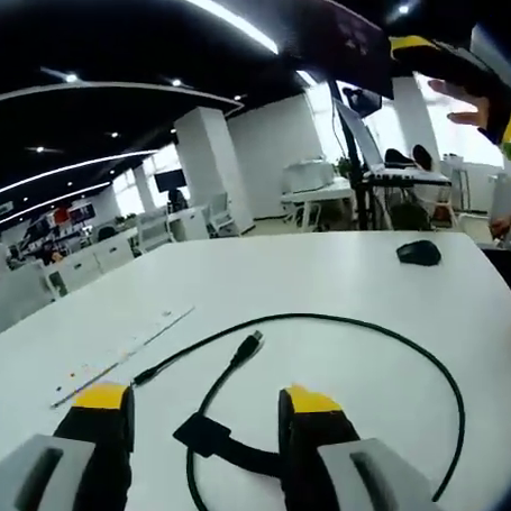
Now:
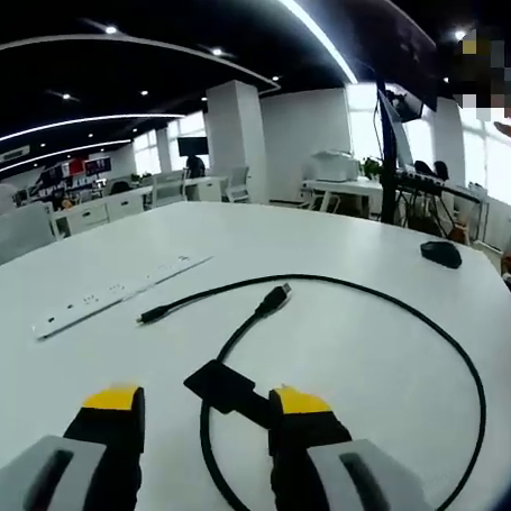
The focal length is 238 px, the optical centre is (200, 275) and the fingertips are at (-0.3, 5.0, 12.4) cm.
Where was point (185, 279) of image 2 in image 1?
[169, 336]
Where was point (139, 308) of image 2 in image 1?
[132, 371]
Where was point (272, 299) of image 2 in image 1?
[245, 348]
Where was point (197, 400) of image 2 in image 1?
[183, 448]
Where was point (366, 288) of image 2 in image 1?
[341, 315]
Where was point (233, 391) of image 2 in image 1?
[213, 438]
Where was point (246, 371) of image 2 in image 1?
[223, 420]
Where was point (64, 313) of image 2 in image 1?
[69, 382]
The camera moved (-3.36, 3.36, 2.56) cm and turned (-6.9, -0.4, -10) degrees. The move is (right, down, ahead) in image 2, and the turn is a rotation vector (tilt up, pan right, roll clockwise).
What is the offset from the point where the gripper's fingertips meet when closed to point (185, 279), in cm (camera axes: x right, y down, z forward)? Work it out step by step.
In image 1: (169, 336)
Lens distortion: small
With the camera's turn undone = (169, 336) rotated by (6.9, 0.4, 10) degrees = (164, 300)
Parallax in x = 164 - 185 = -21 px
Pixels from centre = 164 - 200 = -36 px
Depth = (focal length * move right - pixels from centre * move ahead) / parallax = (238 * (-3.36) - (-36) * 2.56) / (-21) = (-799.68 - (-92.16)) / (-21) = -707.52 / (-21) = 33.7 cm
Right of the camera = (x - centre x) * depth / focal length = (185 - 200) * 33.7 / 238 = -2.1 cm
Down from the camera = (y - centre y) * depth / focal length = (279 - 275) * 33.7 / 238 = 0.6 cm
From the fingertips = (right, down, depth) - fingertips = (-2.1, 0.6, 33.7) - (-0.3, 5.0, 12.4) = (-1.8, -4.4, 21.3) cm
Between the fingers? no
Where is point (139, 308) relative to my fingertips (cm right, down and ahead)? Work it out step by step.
In image 1: (132, 371)
Lens distortion: too large to triangulate
Estimated depth ≈ 27.4 cm
Right of the camera ≈ -7.2 cm
Down from the camera ≈ 3.8 cm
From the fingertips = (right, down, depth) - fingertips = (-7.2, 3.8, 27.4) - (-0.3, 5.0, 12.4) = (-6.9, -1.2, 15.0) cm
Between the fingers? no
